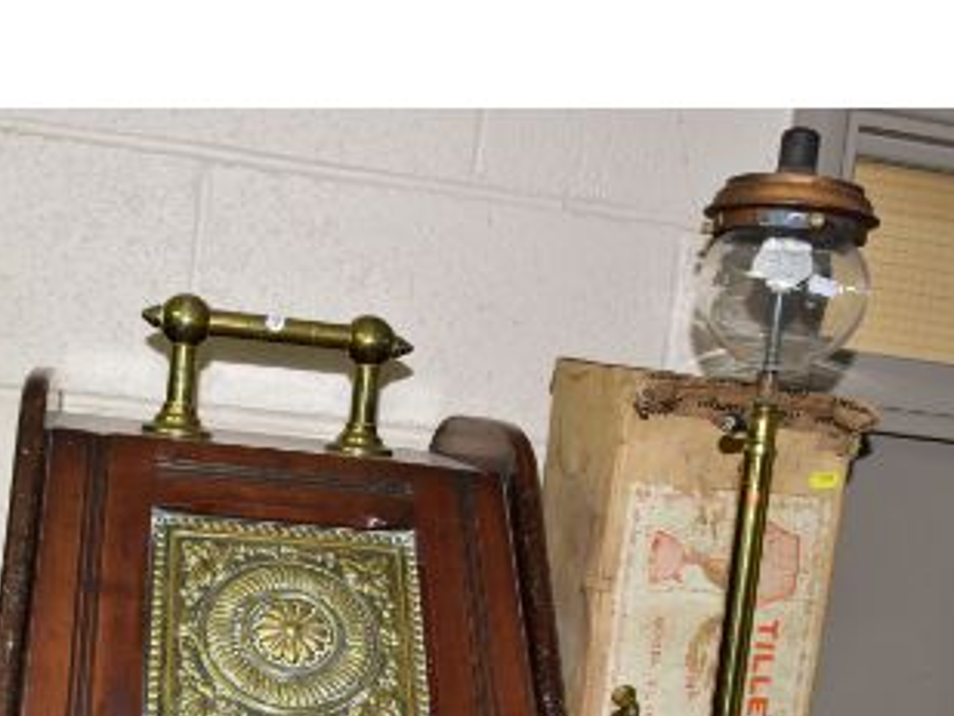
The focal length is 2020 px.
Input: Say which is nearer to the lens: the brass decorative plate at x=285, y=643 or the cardboard box at x=680, y=553.
Output: The brass decorative plate
Input: Is the spot at pixel x=205, y=260 nearer the camera than the walnut coal box at x=270, y=702 is?
Output: No
Input: Not the pixel distance, the real one: how far is the spot at pixel x=504, y=628 from the cardboard box at x=680, y=553?
Output: About 0.25 m
Input: Quick one: the spot at pixel x=504, y=628 nearer the lens than the spot at pixel x=615, y=609?
Output: Yes
Input: How far away does the spot at pixel x=273, y=186 sit from the point where this was shot?
Output: About 1.63 m
Input: Straight-line distance, the brass decorative plate at x=285, y=643 to the walnut coal box at x=270, y=702?
Output: About 0.04 m
